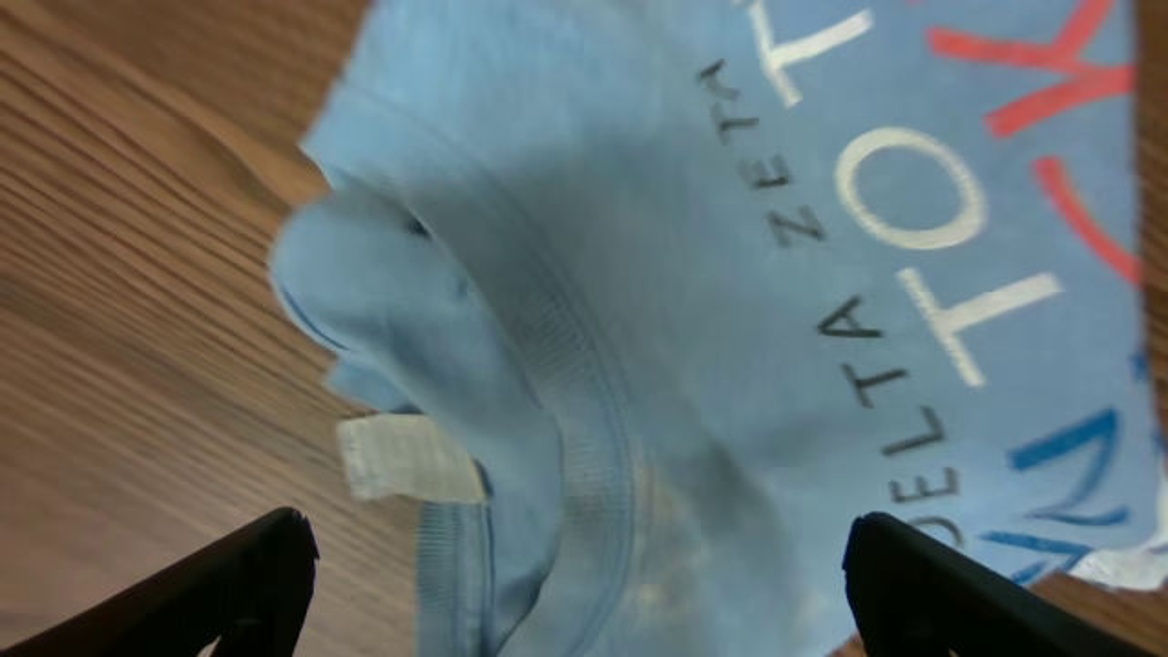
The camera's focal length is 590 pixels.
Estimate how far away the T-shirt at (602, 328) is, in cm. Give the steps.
Physical span ≈ 27.1 cm
Edges: (305, 328), (1141, 328)
Span in pixels = 1141 − 305 = 836 px
Depth = focal length × physical span / span in pixels = 590 × 27.1 / 836 = 19.1 cm
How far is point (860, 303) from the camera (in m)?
0.19
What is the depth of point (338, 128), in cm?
18.1
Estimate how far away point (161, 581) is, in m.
0.07
